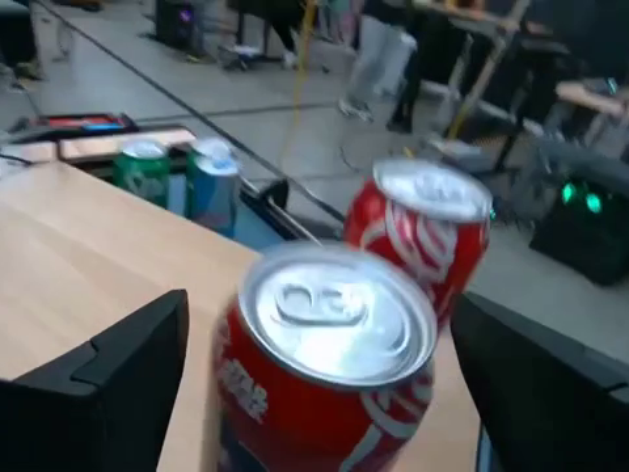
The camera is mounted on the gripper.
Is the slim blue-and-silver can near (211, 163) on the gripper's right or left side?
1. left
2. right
1. left
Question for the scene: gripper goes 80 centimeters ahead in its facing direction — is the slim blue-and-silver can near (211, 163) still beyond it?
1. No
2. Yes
1. No
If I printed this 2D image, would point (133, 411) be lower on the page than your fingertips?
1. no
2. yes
2. yes
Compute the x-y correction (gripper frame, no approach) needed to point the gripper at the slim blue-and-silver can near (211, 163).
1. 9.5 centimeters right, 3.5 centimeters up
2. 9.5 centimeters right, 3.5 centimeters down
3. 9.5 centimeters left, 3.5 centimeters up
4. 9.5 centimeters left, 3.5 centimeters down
4. 9.5 centimeters left, 3.5 centimeters down
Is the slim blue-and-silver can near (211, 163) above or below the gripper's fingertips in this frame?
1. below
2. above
2. above
